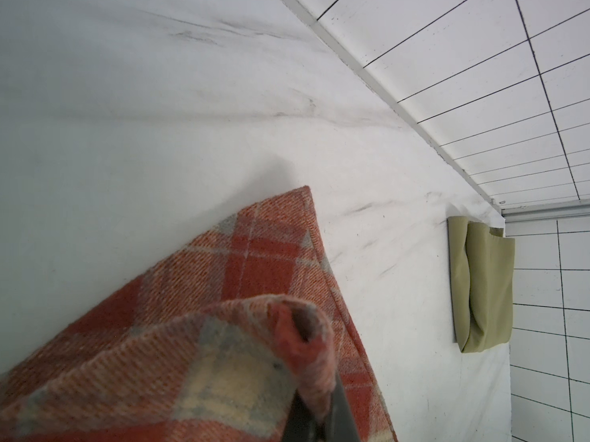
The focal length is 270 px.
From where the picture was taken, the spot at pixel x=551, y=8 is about 9.1 inches away.
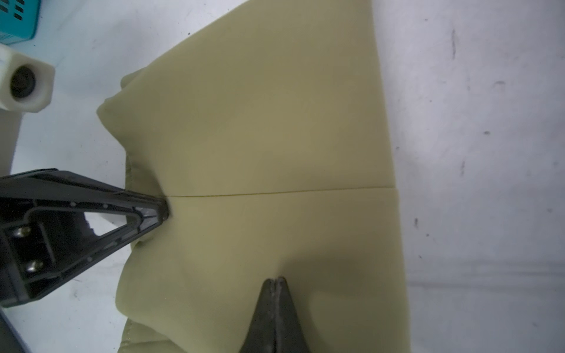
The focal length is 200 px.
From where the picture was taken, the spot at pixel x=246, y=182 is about 4.5 inches away.
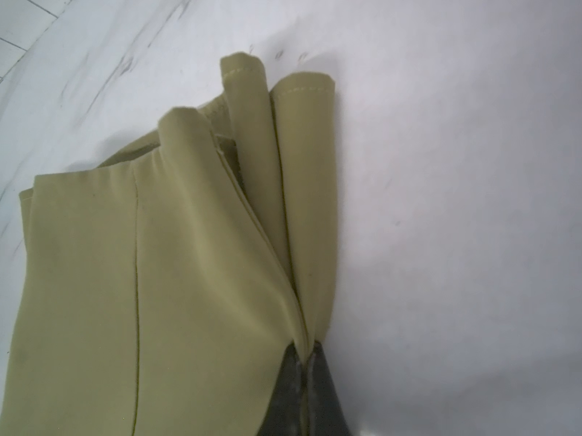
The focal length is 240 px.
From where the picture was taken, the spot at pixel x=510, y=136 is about 2.9 inches away.
